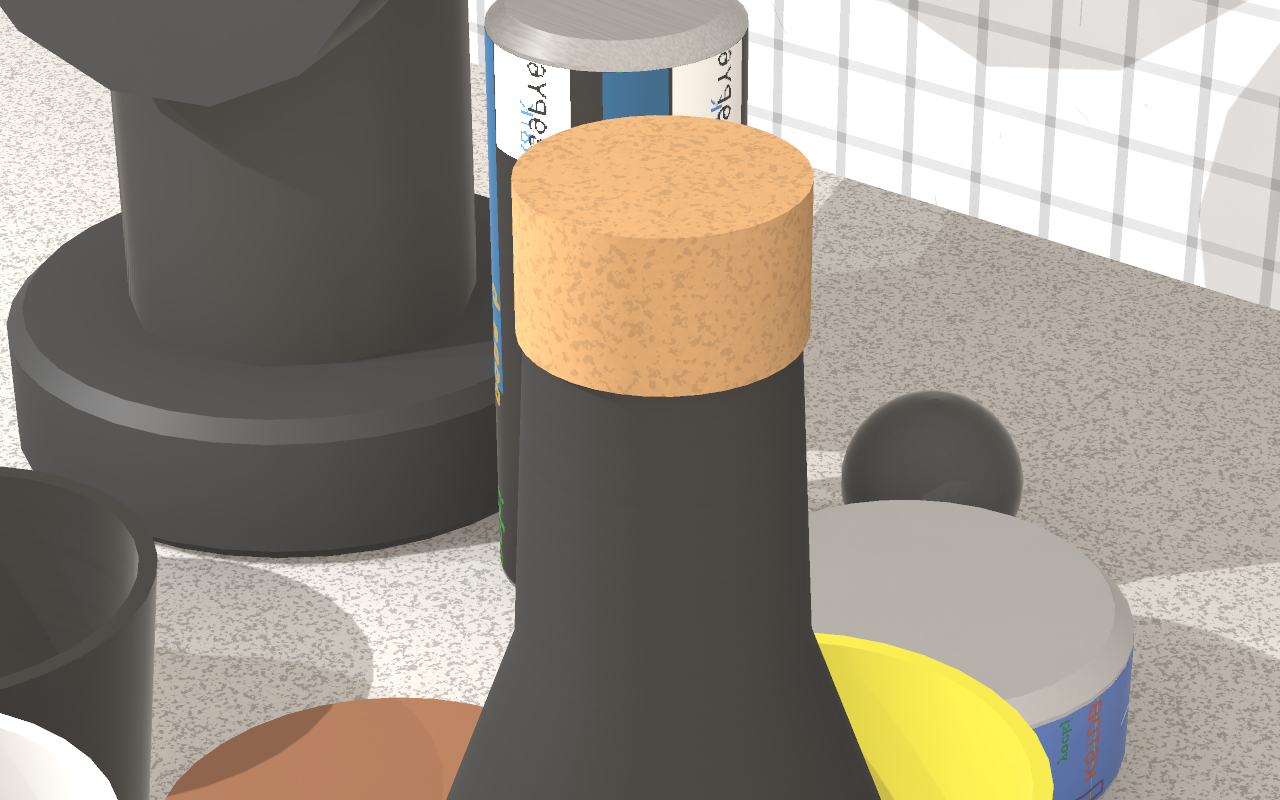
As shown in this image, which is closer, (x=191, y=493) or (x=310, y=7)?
(x=310, y=7)

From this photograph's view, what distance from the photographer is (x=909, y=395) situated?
2.214 ft

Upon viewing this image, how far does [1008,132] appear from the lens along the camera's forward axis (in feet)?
3.297

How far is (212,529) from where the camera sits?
2.244 feet

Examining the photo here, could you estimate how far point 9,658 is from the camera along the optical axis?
1.737 feet

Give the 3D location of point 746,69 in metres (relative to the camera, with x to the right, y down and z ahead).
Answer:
(0.021, -0.066, 0.623)

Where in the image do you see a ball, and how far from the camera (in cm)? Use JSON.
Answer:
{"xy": [933, 454], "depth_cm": 66.0}

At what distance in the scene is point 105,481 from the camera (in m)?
0.691

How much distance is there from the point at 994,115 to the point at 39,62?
0.304 m

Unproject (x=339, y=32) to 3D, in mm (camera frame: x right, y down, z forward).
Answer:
(-62, -75, 636)

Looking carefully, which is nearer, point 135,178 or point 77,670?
point 77,670

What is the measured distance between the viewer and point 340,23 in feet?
2.055

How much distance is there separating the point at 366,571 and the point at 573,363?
0.387m

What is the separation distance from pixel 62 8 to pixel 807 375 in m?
0.213

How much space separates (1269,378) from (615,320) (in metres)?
0.490

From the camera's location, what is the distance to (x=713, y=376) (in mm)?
302

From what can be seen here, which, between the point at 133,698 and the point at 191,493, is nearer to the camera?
the point at 133,698

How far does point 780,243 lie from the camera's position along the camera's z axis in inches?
11.82
